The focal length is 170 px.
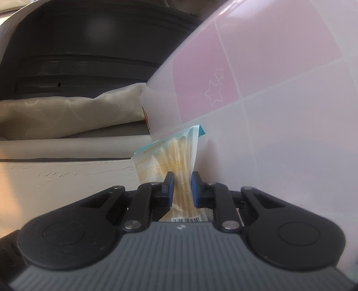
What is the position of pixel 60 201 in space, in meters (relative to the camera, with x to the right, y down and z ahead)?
(-0.216, 0.112, 0.226)

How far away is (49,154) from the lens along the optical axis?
0.762 feet

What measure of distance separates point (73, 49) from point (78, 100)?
0.14 m

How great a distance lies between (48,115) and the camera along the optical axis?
229mm

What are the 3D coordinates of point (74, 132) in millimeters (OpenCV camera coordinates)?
(-202, -13, 271)

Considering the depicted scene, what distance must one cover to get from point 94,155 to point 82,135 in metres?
0.05

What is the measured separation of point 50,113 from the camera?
23.0 cm

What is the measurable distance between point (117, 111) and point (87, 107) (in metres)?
0.06

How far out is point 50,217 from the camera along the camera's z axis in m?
0.05

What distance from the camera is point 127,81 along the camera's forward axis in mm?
356

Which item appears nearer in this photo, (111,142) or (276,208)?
(276,208)

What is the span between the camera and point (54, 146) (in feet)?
0.79

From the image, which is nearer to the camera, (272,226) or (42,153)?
(272,226)

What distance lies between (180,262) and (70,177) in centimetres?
28.6

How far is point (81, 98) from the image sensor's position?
0.26 m

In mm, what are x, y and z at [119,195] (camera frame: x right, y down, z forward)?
(-32, 28, 78)

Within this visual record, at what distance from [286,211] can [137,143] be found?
0.30 meters

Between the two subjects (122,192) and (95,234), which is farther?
(122,192)

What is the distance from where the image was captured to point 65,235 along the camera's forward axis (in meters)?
0.04

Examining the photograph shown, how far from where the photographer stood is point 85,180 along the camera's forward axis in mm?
259

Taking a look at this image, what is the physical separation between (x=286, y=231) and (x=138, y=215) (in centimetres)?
6.2

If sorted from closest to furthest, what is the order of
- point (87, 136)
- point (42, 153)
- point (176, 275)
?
point (176, 275) < point (42, 153) < point (87, 136)

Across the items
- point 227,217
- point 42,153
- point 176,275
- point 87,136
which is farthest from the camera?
point 87,136
